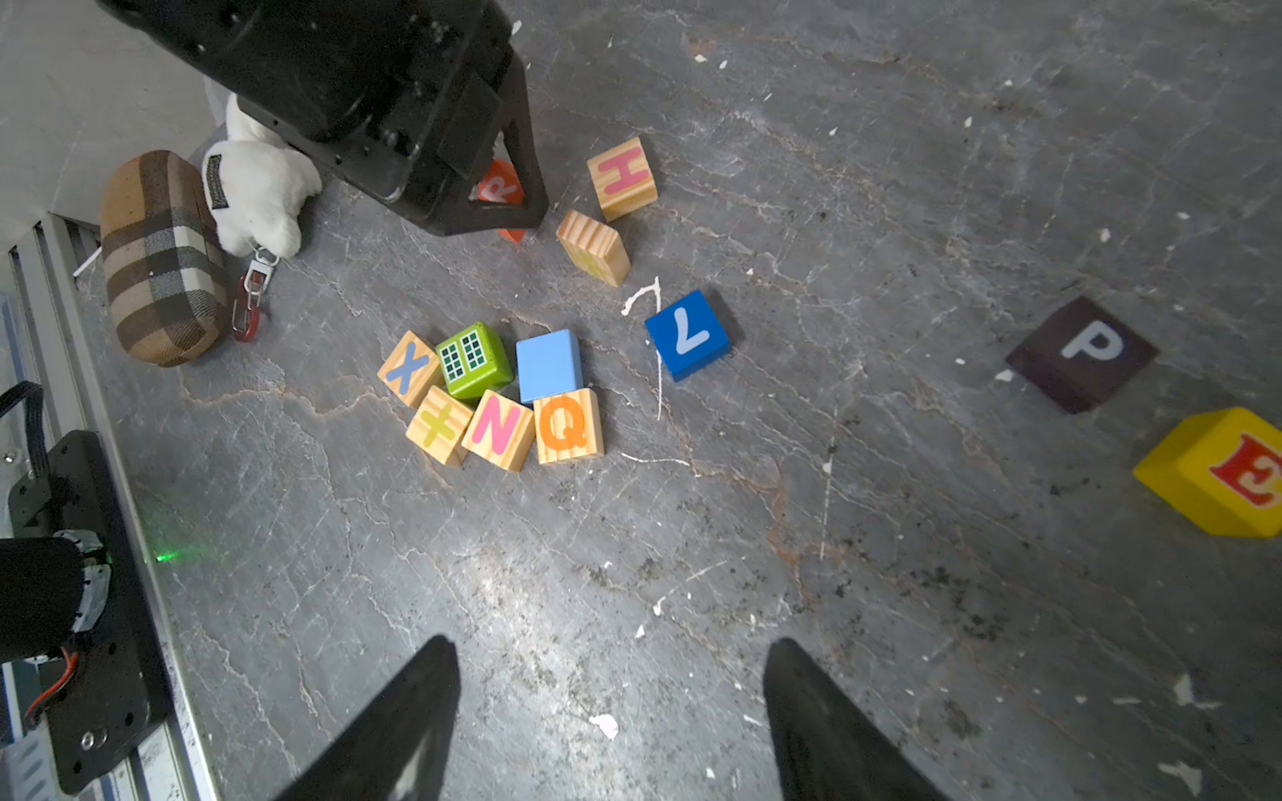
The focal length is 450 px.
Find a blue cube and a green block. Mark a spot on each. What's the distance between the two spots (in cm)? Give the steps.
Blue cube: pixel (688, 332), depth: about 20.6 cm
Green block: pixel (474, 360), depth: about 22.6 cm
Offset across the image: about 10.5 cm
Depth offset = 22.6 - 20.6 = 2.0 cm
Total distance = sqrt(offset across the image^2 + depth offset^2) = sqrt(10.5^2 + 2.0^2) = 10.7 cm
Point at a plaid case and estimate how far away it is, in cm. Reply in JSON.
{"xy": [162, 257], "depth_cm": 28.3}
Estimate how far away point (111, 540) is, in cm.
27.8
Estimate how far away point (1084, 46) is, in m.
0.202
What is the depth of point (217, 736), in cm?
24.1
